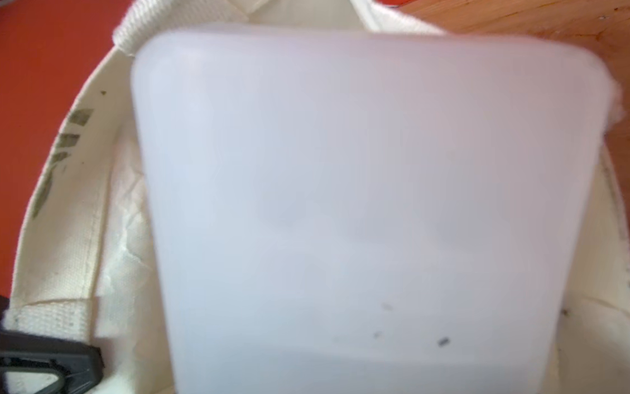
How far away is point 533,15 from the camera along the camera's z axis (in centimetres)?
38.3

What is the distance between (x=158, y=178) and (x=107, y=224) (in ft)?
0.478

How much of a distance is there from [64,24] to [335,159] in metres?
0.579

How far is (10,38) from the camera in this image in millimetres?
469

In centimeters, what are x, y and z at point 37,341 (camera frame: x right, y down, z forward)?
(-12.2, 5.9, 18.6)

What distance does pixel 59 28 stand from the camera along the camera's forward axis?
1.618 feet

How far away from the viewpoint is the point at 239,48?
0.050 m

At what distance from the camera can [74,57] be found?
19.90 inches

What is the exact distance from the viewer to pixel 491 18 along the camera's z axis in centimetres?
43.3

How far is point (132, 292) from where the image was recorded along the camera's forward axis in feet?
0.637

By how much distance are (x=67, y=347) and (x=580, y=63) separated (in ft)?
0.722

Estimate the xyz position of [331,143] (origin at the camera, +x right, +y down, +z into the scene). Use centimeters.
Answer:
(0.3, -0.7, 5.2)

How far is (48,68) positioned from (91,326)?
1.390ft

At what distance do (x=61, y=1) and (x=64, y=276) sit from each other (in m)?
0.448

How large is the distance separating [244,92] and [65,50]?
1.849 feet

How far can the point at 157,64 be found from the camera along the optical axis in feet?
0.172

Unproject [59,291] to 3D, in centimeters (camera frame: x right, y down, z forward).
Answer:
(-11.6, 3.9, 19.0)

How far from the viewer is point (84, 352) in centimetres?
18.9
